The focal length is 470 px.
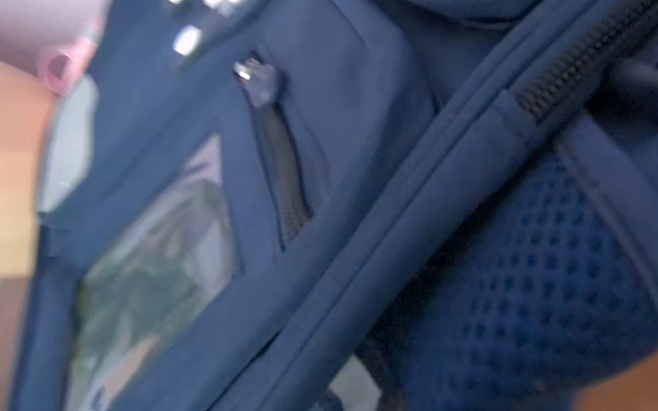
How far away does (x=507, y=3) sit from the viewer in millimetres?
101

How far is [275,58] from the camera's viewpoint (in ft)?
0.627

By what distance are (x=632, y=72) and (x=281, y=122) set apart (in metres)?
0.118

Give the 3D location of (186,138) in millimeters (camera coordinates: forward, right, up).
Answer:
(243, -69, 33)

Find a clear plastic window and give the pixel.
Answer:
[147, 281]

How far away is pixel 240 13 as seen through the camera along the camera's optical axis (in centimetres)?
22.4

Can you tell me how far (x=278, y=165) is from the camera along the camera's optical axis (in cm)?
16.5

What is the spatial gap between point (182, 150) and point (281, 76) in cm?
8.3

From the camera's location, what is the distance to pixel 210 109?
0.229m

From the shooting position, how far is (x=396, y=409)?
90 millimetres

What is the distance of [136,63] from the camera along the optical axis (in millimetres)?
328

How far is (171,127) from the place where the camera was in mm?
262

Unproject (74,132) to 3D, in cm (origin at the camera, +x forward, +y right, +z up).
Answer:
(37.5, -18.8, 5.4)

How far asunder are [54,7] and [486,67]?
461 millimetres

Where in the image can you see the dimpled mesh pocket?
[532,281]
